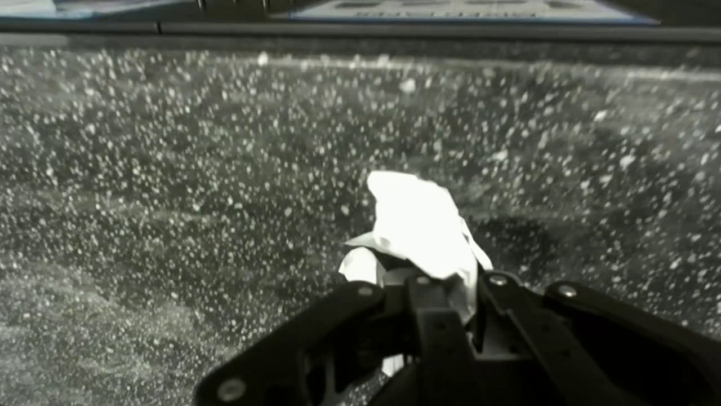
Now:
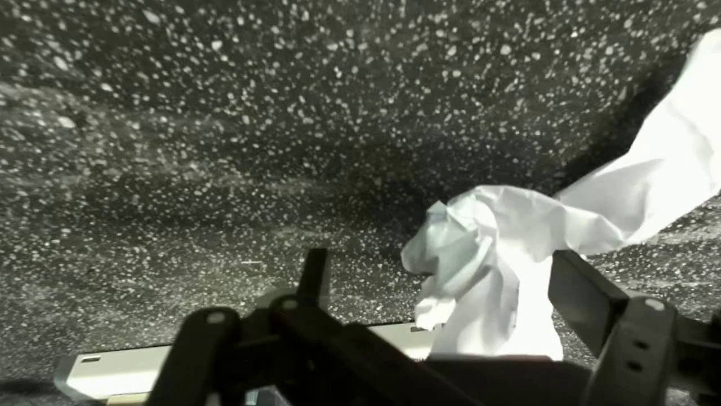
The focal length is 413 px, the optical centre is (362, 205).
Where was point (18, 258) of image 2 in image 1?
out of view
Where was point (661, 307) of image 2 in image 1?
on the gripper
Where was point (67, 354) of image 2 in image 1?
out of view
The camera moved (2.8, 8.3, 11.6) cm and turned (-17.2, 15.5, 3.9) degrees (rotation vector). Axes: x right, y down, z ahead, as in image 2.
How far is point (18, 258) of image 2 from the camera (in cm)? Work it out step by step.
Same point in image 1: out of view, so can't triangulate
Depth ≈ 21.9 cm
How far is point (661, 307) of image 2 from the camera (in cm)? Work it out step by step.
Same point in image 1: it moves with the camera, so can't triangulate
Depth ≈ 10.2 cm
